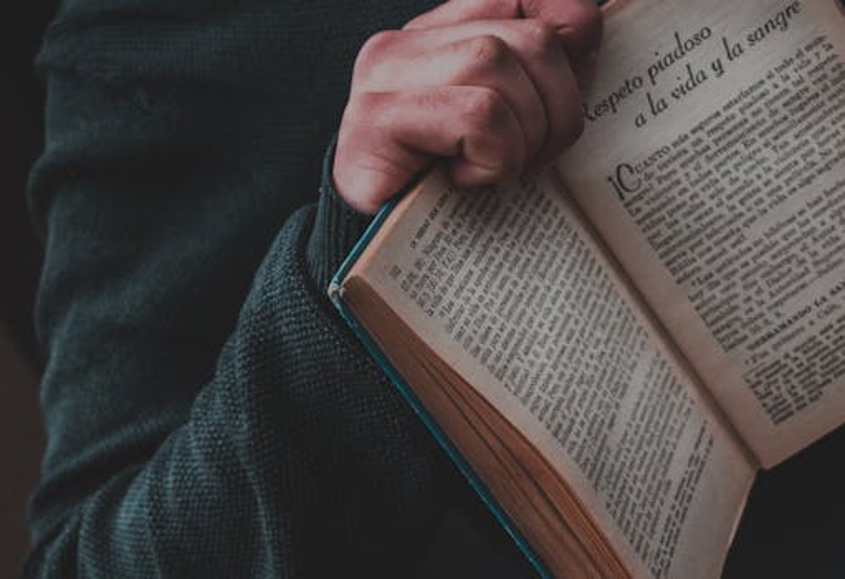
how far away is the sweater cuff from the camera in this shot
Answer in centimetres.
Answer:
65
